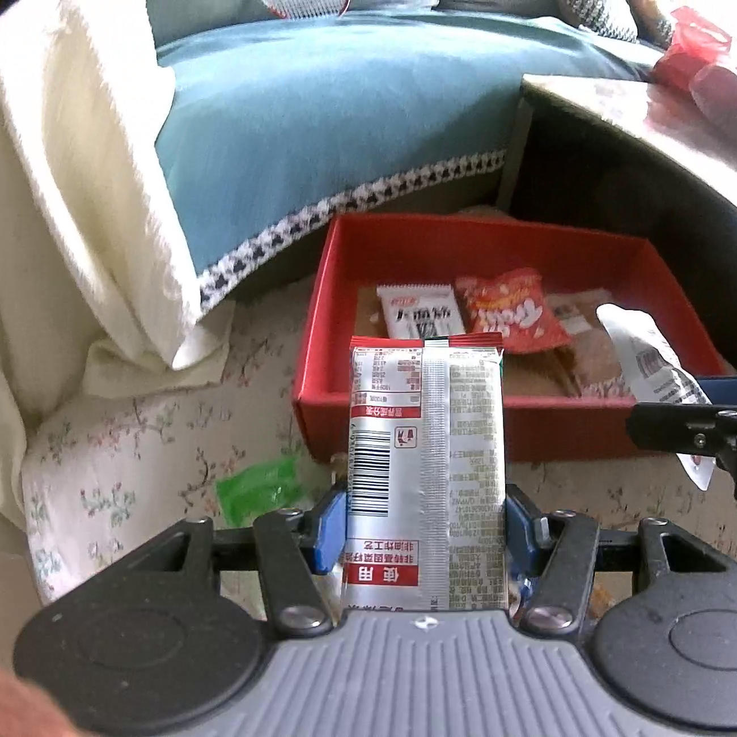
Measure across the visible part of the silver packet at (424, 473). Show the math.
Real size: about 5.3 cm
Endpoints: (348, 474), (505, 472)
Size in pixels = sqrt((505 - 348)^2 + (474 - 472)^2) = 157 px
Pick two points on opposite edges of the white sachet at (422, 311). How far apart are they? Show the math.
Real size: about 5.9 cm
Endpoints: (382, 312), (459, 311)
Size in pixels = sqrt((459 - 382)^2 + (312 - 311)^2) = 77 px
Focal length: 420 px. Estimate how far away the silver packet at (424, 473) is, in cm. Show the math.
Distance from the camera = focal length * real size / size in pixels = 420 * 5.3 / 157 = 14.2 cm
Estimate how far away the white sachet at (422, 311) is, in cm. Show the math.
Distance from the camera = focal length * real size / size in pixels = 420 * 5.9 / 77 = 32.2 cm
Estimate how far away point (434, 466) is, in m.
0.141
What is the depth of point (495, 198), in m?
0.469
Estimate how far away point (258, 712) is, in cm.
3.9
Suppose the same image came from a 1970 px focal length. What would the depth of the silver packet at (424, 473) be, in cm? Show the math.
Distance from the camera = focal length * real size / size in pixels = 1970 * 5.3 / 157 = 66.5 cm
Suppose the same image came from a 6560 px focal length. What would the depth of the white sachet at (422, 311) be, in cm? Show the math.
Distance from the camera = focal length * real size / size in pixels = 6560 * 5.9 / 77 = 502.6 cm
